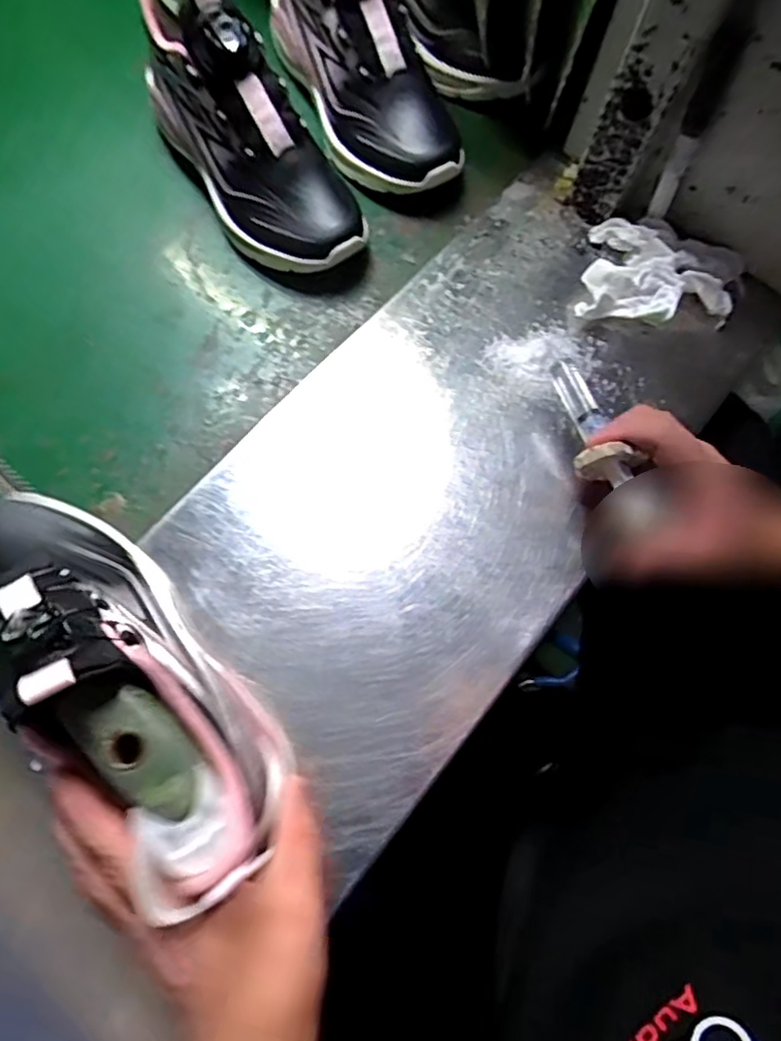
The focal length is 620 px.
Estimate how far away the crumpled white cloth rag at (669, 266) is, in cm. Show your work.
Endpoints: (580, 277), (733, 298)
True span ≈ 11.6 cm
Span in pixels = √((733 − 580)² + (298 − 277)²) = 154 px
Distance = focal length × true span ÷ span in pixels = 620 × 11.6 ÷ 154 = 46.7 cm
